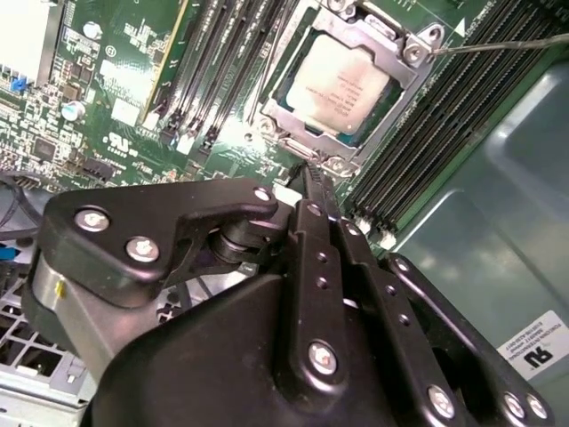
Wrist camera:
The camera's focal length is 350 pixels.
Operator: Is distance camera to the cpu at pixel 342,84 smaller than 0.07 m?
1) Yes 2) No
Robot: 2
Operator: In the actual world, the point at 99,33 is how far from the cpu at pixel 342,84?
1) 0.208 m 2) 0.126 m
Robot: 2
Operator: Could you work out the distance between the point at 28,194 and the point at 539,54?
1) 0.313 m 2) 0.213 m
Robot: 1
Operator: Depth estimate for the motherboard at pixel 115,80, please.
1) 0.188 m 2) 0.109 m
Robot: 1
